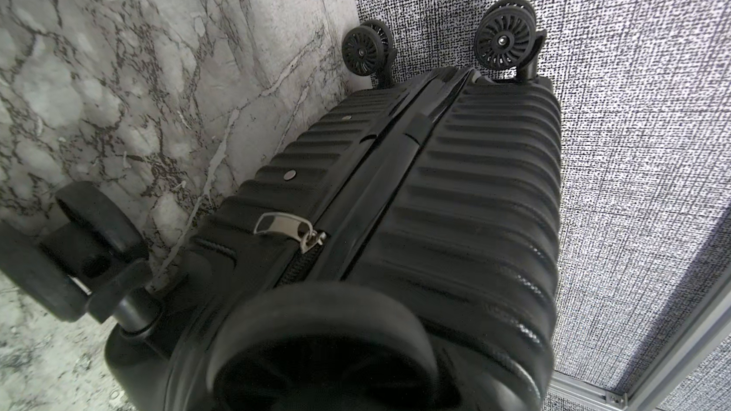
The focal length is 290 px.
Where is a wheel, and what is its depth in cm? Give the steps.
Pixel: (364, 55)
Opposite edges: (342, 55), (383, 46)
Size in pixels = sqrt((383 - 342)^2 + (55 - 46)^2) = 42 px
Real size: about 4.8 cm
Distance from the camera = focal length * real size / size in pixels = 290 * 4.8 / 42 = 33.1 cm
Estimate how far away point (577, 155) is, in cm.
41.2
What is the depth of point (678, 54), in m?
0.305
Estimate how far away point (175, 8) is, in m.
0.192
